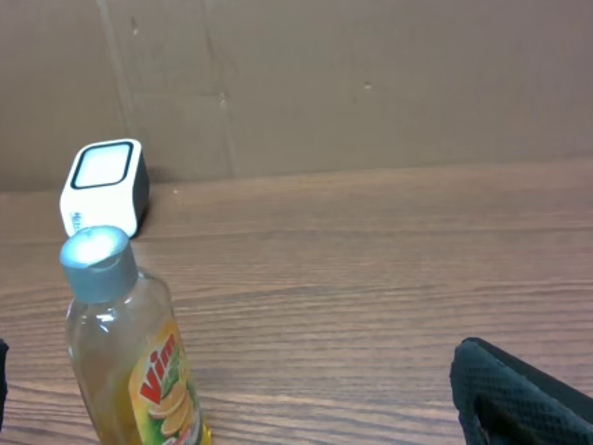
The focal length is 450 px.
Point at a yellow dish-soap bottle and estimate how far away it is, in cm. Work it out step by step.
Location: (122, 328)
Opposite edges: (70, 358), (176, 327)
Size in the image = sqrt((176 - 70)^2 + (358 - 327)^2) = 110 px
True size: about 5.3 cm
Distance from the camera = focal length * true size / size in the image = 450 * 5.3 / 110 = 21.7 cm
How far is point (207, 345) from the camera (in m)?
0.36
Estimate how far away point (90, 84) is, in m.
0.64
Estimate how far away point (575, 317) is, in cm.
32.7
